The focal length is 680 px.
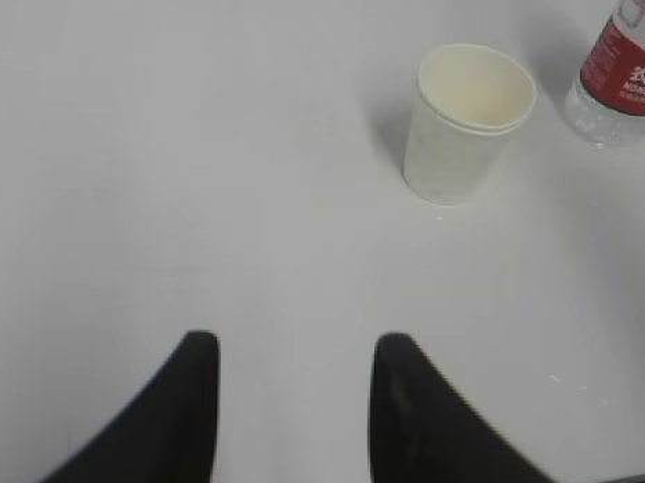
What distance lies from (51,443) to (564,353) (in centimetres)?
27.3

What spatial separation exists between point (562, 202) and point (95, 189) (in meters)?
0.306

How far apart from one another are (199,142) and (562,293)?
25.0 cm

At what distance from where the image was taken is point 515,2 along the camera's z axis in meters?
0.596

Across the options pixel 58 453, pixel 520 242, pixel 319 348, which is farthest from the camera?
pixel 520 242

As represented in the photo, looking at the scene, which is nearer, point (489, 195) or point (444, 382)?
point (444, 382)

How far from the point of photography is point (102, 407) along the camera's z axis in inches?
13.60

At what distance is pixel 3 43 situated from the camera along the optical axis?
1.634ft

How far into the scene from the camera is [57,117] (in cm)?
45.9

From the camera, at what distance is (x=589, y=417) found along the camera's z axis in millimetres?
372

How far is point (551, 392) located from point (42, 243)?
29.8 centimetres

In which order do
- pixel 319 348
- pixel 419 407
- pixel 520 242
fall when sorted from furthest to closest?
pixel 520 242, pixel 319 348, pixel 419 407

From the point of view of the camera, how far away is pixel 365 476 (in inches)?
13.40

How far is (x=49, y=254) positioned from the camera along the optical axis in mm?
394

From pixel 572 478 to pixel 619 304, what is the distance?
115 millimetres

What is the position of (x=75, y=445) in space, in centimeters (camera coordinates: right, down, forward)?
(-11.9, 9.8, 33.3)

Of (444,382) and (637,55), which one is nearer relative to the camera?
(444,382)

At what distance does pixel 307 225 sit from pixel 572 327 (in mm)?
164

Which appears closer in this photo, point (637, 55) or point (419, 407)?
point (419, 407)

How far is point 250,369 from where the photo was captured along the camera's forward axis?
36.6 cm

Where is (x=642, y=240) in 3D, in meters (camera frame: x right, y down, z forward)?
(0.203, -0.001, 0.448)

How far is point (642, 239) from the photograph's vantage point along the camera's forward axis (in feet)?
1.474

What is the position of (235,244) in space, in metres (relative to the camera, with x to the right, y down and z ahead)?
(-0.053, 0.002, 0.412)
